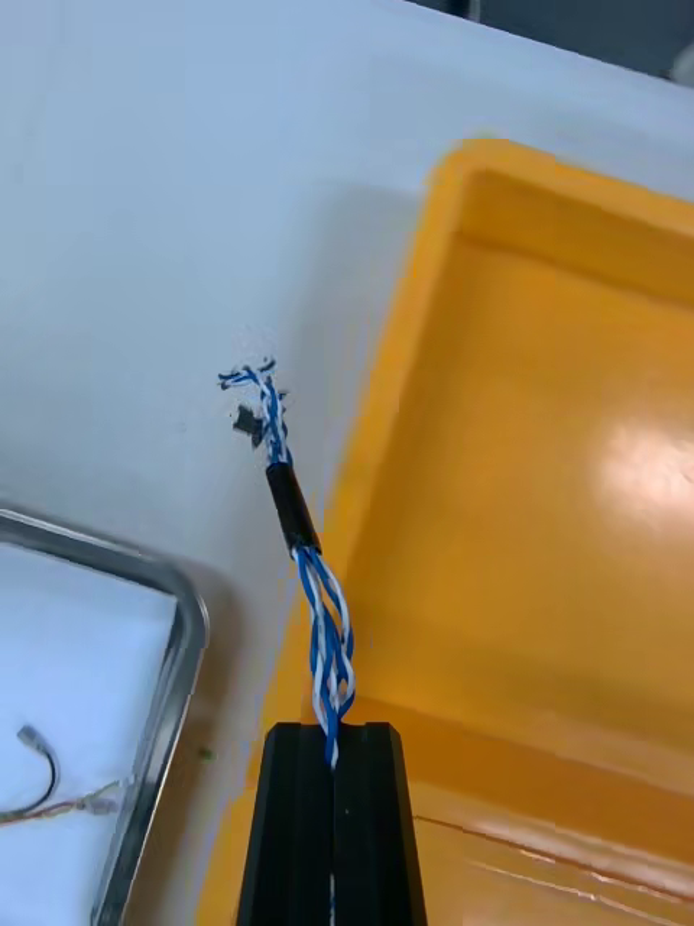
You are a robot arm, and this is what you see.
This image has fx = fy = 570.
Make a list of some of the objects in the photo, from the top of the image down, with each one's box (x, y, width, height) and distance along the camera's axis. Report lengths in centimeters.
- orange plastic bin: [324, 142, 370, 784], 32.2 cm
- small wire connector: [233, 405, 32, 44], 32.3 cm
- metal tray: [0, 509, 208, 417], 30.5 cm
- small wire connector: [17, 725, 35, 29], 32.4 cm
- small wire connector: [75, 796, 45, 20], 32.5 cm

